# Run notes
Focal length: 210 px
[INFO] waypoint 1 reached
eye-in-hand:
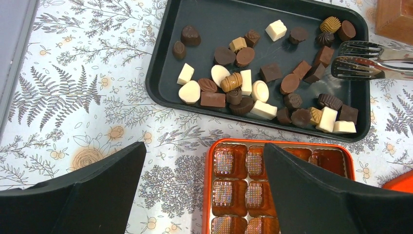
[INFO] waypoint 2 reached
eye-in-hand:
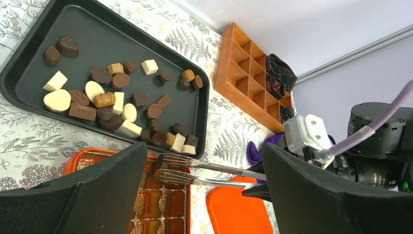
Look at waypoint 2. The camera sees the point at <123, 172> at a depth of 10.7cm.
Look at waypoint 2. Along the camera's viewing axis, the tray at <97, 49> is 38.1cm out.
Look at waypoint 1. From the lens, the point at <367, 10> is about 39.6cm away.
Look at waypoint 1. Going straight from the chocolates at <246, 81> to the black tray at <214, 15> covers 14.2cm.
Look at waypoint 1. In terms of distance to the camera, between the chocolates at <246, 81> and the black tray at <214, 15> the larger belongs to the black tray.
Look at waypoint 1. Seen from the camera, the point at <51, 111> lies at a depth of 29.9cm.
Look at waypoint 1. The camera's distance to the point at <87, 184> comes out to 7.7cm.
